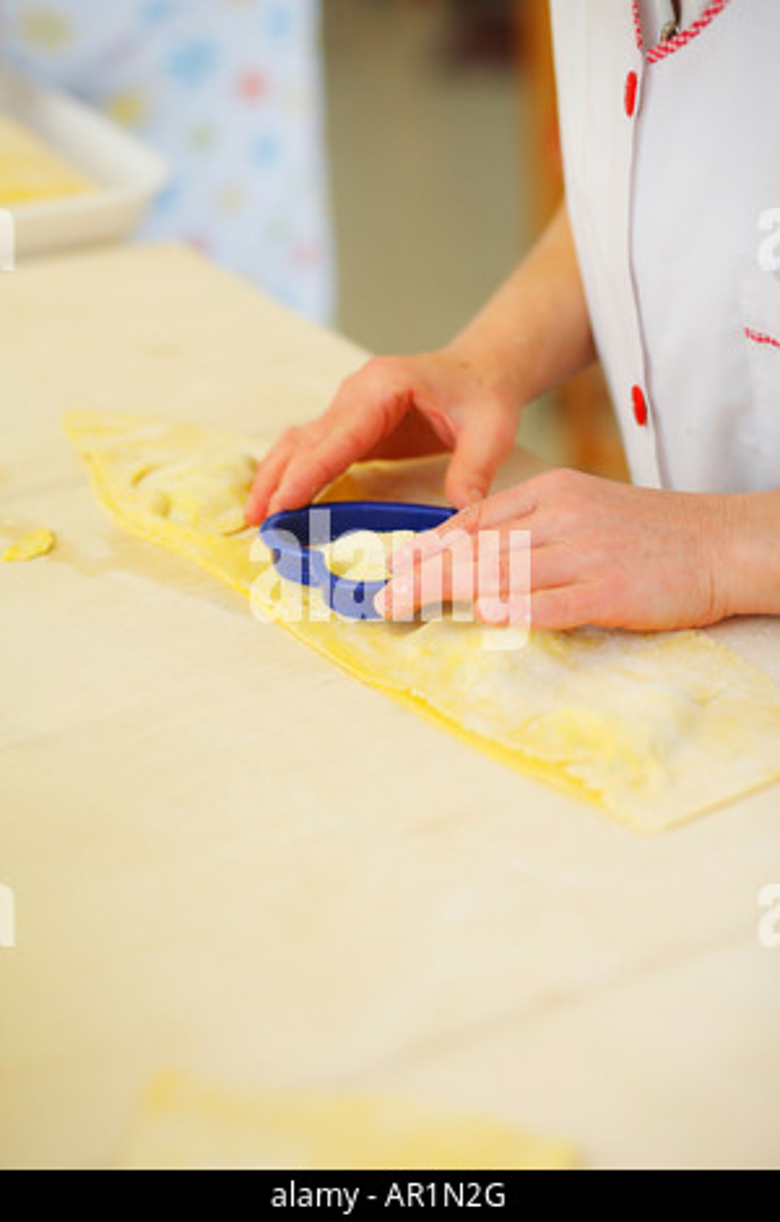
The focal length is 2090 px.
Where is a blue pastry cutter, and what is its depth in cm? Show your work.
Pixel: (331, 526)
Opposite edges: (274, 562), (453, 513)
Apparent size = √((453 − 274)² + (562 − 513)²) = 186 px
Physical size ≈ 9.0 cm
Depth = focal length × physical size / apparent size = 2090 × 9.0 / 186 = 101.1 cm
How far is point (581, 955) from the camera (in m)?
0.779
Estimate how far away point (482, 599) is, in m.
0.911
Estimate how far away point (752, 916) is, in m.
0.791
